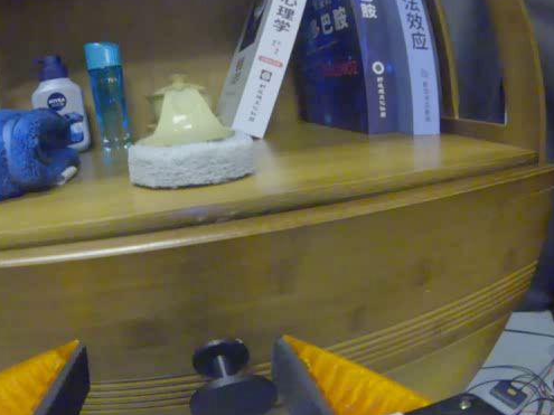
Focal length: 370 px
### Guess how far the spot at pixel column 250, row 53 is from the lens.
0.352 m

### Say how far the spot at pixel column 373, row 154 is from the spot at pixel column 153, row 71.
0.336 m

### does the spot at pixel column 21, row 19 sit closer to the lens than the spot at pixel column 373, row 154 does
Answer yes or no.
No

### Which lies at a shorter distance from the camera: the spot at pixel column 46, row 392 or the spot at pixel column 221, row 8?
The spot at pixel column 46, row 392

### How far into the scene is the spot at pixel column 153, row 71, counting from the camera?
0.436 m

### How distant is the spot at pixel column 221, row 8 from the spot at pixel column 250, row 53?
0.168 m

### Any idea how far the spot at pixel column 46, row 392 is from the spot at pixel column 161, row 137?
0.157 m

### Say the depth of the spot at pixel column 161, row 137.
0.193 m

